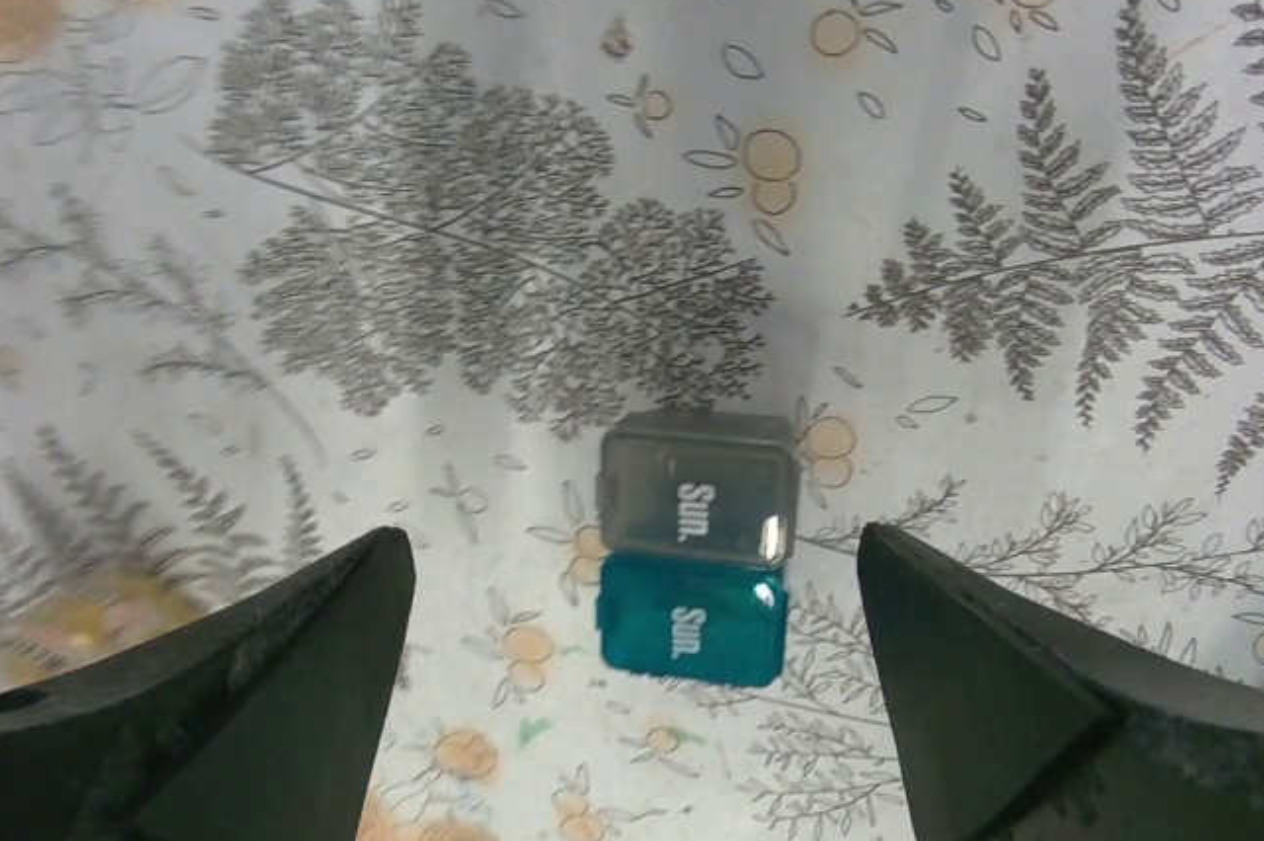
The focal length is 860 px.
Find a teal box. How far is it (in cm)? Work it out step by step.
Pixel: (690, 614)
Edges: (598, 609), (784, 631)
Size in the image = sqrt((784 - 598)^2 + (631 - 609)^2) = 187 px
True size: about 3.9 cm
Distance = focal length * true size / size in the image = 860 * 3.9 / 187 = 17.9 cm
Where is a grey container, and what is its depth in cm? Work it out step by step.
Pixel: (696, 482)
Edges: (597, 480), (796, 493)
Size in the image = sqrt((796 - 597)^2 + (493 - 480)^2) = 199 px
True size: about 4.0 cm
Distance = focal length * true size / size in the image = 860 * 4.0 / 199 = 17.3 cm
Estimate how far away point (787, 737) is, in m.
0.215
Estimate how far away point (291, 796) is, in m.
0.100
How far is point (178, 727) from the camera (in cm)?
7.7
